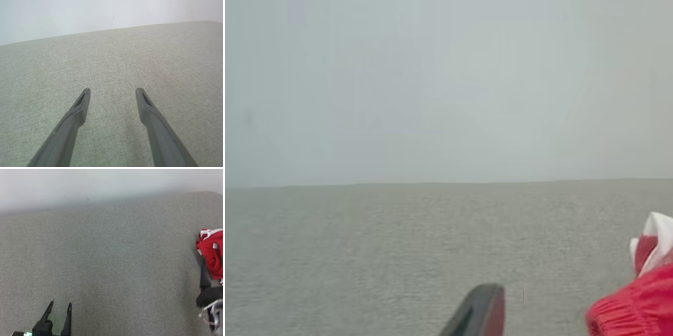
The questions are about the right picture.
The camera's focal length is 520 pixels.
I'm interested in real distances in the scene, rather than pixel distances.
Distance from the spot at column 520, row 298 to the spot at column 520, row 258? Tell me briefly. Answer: Around 0.041 metres, point to point.
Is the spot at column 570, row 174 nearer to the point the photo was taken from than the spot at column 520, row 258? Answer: No
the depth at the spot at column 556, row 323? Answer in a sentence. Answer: I'd estimate 0.247 metres.
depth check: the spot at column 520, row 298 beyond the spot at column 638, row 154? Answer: No
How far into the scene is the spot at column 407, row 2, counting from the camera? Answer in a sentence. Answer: The depth is 0.546 metres.
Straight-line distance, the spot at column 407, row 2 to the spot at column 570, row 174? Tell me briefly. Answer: ~0.224 metres
